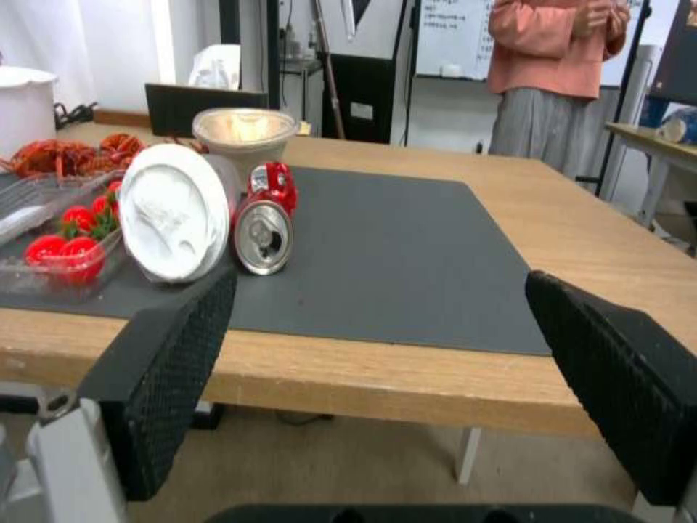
In camera coordinates, the spot at pixel <380, 166> has a depth of 69 cm.
In camera coordinates, the spot at pixel <499, 341> has a depth of 28 cm.
In camera coordinates, the spot at pixel <666, 317> has a depth of 34 cm.
